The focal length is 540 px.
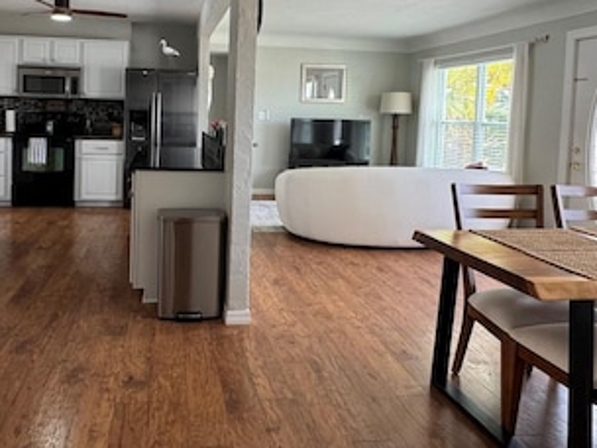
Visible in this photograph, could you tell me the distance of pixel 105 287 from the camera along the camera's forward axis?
3732 mm

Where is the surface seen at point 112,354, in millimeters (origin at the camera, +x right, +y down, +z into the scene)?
(-973, 655, 2806)

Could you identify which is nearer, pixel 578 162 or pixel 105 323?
pixel 105 323

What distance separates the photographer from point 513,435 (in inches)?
95.2

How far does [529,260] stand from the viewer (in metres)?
2.22

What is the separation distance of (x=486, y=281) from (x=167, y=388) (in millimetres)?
2911

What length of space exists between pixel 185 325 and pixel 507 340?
1717mm

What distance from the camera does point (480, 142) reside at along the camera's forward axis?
7.24 metres

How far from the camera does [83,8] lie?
554cm

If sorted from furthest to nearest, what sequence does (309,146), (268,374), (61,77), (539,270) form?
(309,146), (61,77), (268,374), (539,270)

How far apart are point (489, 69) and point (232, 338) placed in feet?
17.5

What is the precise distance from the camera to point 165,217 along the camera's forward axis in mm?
3184

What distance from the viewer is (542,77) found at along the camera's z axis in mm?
5785

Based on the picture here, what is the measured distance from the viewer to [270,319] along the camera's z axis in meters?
3.44

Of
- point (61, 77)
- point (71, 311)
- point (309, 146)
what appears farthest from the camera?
point (309, 146)

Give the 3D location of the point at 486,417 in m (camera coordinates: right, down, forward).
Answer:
(0.74, 0.76, 2.54)

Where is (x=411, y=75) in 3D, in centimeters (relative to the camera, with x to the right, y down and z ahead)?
(167, -232, 839)

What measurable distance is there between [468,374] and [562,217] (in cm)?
94

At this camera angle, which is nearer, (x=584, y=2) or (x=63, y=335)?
(x=63, y=335)

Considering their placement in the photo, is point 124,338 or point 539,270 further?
point 124,338

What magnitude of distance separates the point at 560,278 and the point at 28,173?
593cm

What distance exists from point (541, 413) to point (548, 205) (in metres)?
3.46

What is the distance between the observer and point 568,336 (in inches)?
84.4
